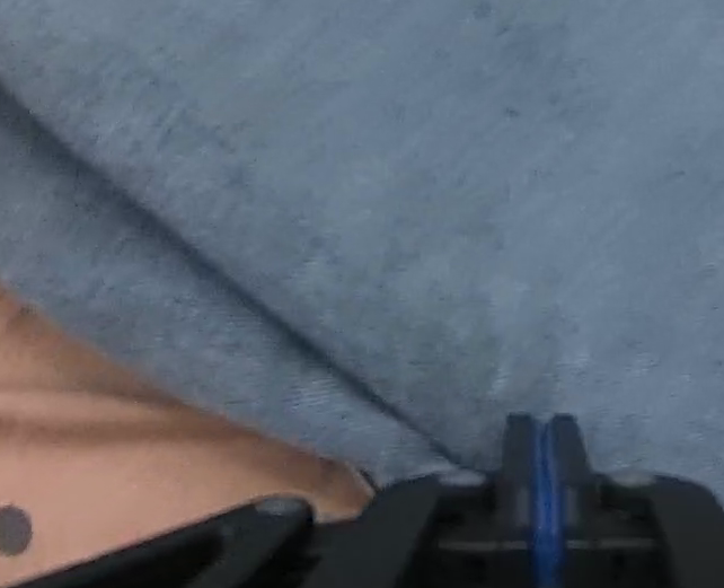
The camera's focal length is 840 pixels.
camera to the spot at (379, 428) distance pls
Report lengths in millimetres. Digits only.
161
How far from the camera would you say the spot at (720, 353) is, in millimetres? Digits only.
170
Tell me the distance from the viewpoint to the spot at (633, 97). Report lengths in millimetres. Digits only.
188
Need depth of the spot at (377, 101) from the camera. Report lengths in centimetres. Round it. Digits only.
18
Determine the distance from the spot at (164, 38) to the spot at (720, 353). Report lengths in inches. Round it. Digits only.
6
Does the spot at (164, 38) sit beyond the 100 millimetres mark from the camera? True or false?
True.
